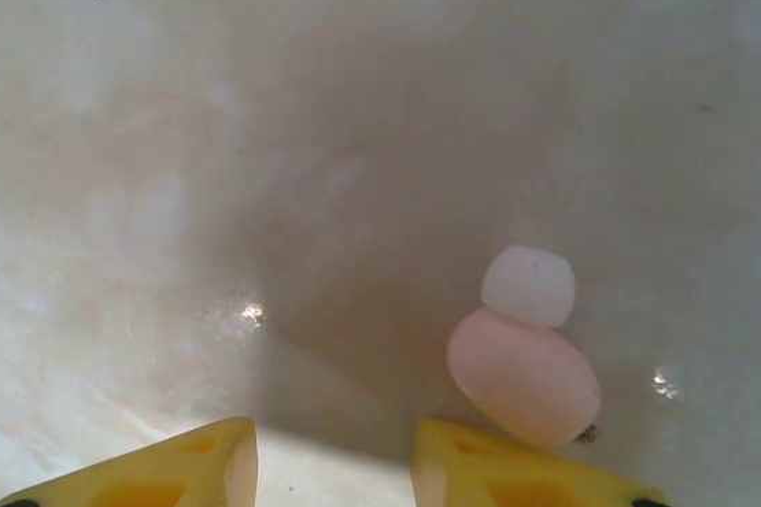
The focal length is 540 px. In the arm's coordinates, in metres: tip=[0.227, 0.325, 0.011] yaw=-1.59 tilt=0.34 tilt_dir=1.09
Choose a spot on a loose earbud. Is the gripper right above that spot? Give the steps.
Loose earbud: pixel (524, 376)
Going straight down, the gripper lands at: (342, 433)
Error right in the picture ≈ 0.030 m
Error up in the picture ≈ 0.017 m
Picture right, in the arm's axes = (cos(yaw), sin(yaw)) = (cos(-1.59), sin(-1.59)) = (-0.019, -1.000)
Picture up, in the arm's axes = (-sin(yaw), cos(yaw)) = (1.000, -0.019)
Move = error right · picture right + error up · picture up = 0.030 · (-0.019, -1.000) + 0.017 · (1.000, -0.019) = (0.016, -0.030) m
New position = tip + move = (0.227, 0.325) + (0.016, -0.030) = (0.243, 0.295) m
Distance to move = √(0.016² + (-0.030)²) = 0.034 m
Lined up (within 0.02 m)? 0.034 ≥ 0.02, so no
